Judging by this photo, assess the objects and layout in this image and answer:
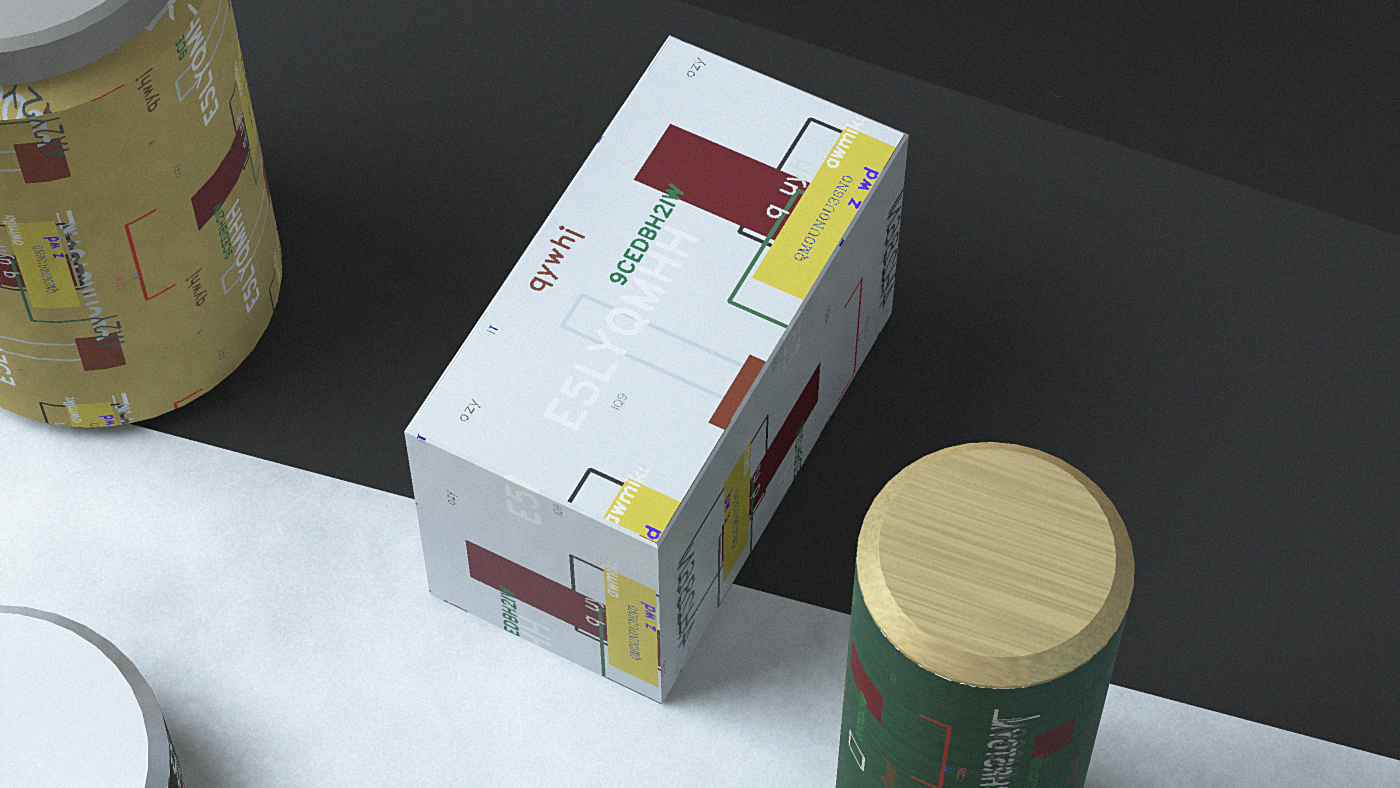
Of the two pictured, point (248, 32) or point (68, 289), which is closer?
point (68, 289)

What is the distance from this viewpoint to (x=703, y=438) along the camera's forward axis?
0.671m

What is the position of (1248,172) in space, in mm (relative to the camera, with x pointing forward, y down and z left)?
(1891, -134, -333)

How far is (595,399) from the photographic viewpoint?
2.220 feet

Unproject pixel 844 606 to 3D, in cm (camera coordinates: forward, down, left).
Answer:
(73.7, 5.0, -3.4)

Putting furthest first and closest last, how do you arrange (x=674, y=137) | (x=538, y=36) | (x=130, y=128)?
(x=538, y=36)
(x=674, y=137)
(x=130, y=128)

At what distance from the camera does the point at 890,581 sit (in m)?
0.588

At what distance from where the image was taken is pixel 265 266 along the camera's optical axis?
75.7 centimetres

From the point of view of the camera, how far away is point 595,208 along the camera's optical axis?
703 millimetres

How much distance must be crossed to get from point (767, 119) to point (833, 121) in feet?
0.050

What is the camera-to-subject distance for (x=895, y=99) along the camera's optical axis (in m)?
0.815

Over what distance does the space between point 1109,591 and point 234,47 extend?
9.54 inches

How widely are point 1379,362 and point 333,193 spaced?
267 mm

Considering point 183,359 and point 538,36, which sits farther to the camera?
point 538,36

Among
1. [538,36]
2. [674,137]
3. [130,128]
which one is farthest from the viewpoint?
[538,36]

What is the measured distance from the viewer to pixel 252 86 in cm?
81.8

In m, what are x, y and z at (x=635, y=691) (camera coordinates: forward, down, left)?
(0.723, 0.069, 0.015)

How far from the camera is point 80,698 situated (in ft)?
2.246

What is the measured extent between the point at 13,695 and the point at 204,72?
0.469 ft

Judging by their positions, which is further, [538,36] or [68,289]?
[538,36]

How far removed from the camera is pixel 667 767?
714 millimetres

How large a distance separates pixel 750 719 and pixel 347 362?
13.9 centimetres

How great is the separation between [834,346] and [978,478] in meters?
0.139
